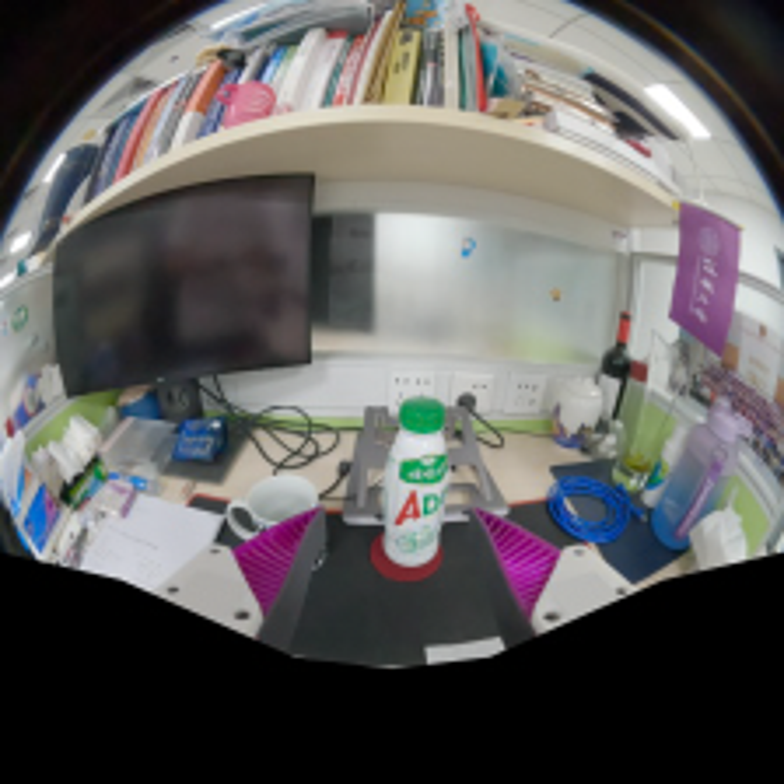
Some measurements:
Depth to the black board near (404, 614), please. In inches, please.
10.3 inches

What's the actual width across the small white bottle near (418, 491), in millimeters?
59 millimeters

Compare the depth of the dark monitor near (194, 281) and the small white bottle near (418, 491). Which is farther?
The dark monitor

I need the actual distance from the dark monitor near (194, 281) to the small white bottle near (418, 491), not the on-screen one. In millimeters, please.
440 millimeters

